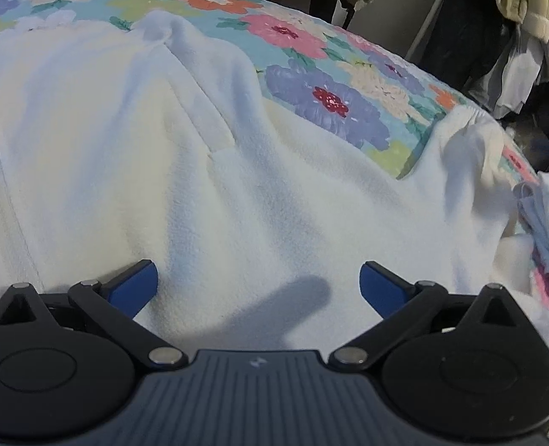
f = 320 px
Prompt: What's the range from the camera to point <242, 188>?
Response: 0.182 m

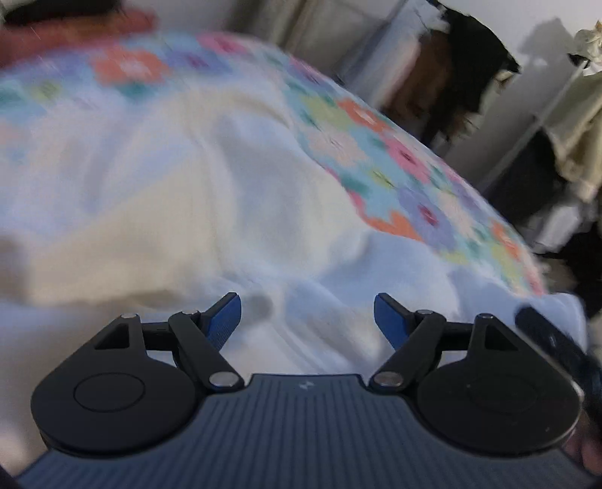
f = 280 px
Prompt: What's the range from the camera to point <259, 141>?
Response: 0.282 m

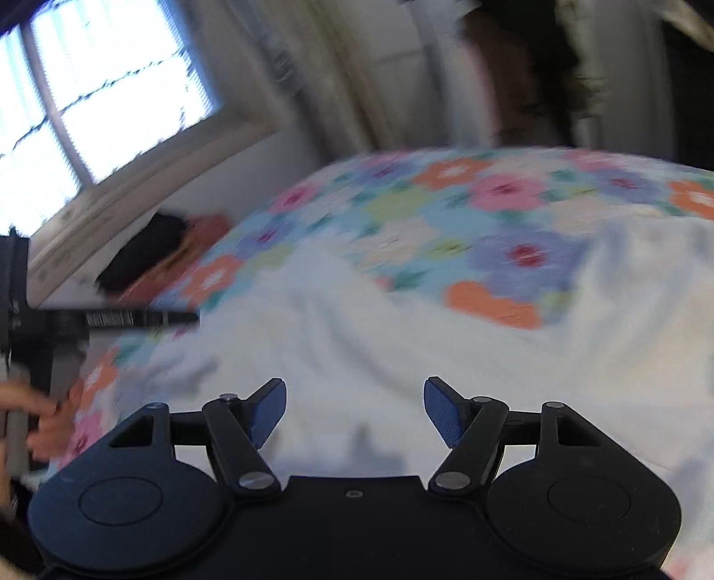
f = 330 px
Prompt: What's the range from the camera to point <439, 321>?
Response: 0.364 m

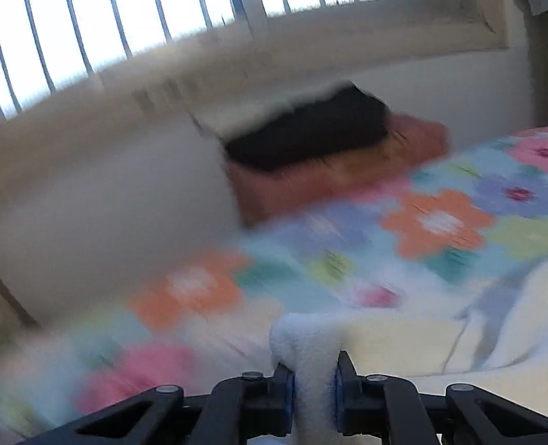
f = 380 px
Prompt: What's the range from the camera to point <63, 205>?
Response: 0.863 m

